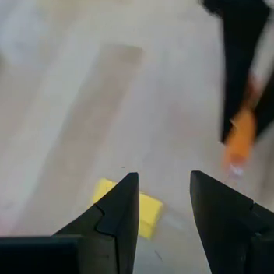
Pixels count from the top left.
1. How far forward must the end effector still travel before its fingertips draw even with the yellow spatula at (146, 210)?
Around 75 mm.
